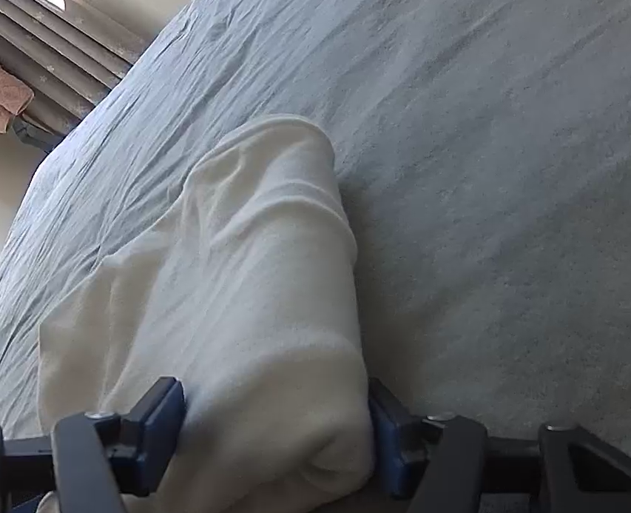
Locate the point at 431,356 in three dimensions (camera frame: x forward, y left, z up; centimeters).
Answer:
(15.3, -3.3, -2.8)

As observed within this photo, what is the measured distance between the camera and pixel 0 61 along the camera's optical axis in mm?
2169

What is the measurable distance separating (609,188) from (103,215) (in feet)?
1.903

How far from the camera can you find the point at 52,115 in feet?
7.912

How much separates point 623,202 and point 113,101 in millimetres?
1407

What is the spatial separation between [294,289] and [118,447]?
0.064 meters

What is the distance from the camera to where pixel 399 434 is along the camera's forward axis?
9.7 centimetres

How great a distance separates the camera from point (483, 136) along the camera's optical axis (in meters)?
0.188

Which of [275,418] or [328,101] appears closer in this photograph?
[275,418]

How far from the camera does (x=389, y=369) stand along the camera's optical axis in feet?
0.535

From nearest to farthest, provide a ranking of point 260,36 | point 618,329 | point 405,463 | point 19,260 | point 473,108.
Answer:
point 405,463 < point 618,329 < point 473,108 < point 260,36 < point 19,260

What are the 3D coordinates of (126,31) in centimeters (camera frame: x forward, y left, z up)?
(224.9, 84.3, 102.8)

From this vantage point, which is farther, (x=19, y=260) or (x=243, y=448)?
(x=19, y=260)

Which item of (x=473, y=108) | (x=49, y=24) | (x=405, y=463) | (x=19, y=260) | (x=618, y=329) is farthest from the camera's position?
(x=49, y=24)

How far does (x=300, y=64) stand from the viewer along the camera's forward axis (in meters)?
0.369

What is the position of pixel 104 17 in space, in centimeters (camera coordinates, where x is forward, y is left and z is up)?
(219.8, 93.6, 109.1)

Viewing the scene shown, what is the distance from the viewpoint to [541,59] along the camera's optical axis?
185 millimetres

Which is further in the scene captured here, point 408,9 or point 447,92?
point 408,9

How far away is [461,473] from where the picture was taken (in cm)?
7.7

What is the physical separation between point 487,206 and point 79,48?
2.503 metres

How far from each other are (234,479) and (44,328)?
0.158m

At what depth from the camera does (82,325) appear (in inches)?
8.80

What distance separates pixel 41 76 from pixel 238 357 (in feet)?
8.642
